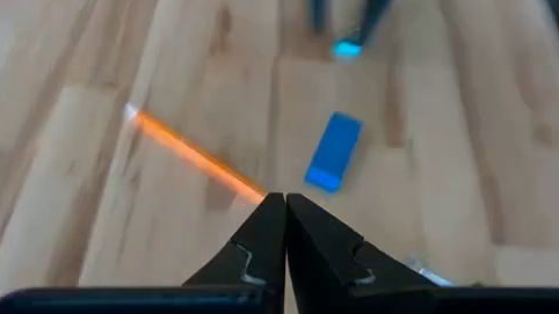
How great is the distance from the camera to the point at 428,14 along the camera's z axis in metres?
0.30

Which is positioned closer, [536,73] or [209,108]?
[209,108]

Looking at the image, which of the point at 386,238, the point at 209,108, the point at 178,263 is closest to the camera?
the point at 178,263

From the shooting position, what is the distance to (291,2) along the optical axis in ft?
0.96

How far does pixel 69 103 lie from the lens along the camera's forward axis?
0.23 metres

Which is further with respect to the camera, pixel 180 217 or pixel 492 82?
pixel 492 82

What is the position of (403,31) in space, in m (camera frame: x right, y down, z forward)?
(0.095, -0.097, 0.293)

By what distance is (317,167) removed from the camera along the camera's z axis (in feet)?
0.73

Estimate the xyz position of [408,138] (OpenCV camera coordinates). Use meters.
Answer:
(0.084, -0.012, 0.251)

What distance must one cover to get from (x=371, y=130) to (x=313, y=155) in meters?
0.05

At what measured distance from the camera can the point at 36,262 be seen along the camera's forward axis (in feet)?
0.61

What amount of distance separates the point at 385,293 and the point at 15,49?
0.29 m

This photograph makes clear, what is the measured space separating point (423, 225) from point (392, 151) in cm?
4.9

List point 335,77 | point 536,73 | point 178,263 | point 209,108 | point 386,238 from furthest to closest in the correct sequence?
point 536,73 > point 335,77 > point 209,108 > point 386,238 > point 178,263

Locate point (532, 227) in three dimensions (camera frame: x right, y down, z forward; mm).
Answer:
(153, 43, 235)

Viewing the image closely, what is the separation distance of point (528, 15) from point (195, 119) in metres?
0.29

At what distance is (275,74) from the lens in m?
0.26

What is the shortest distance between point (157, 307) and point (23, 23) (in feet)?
0.98

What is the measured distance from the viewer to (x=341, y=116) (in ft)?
0.80

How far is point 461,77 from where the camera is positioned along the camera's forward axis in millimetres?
280

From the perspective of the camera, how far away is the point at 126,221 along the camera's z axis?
0.20 meters

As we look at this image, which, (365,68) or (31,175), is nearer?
(31,175)

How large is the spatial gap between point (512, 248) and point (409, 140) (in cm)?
8.5
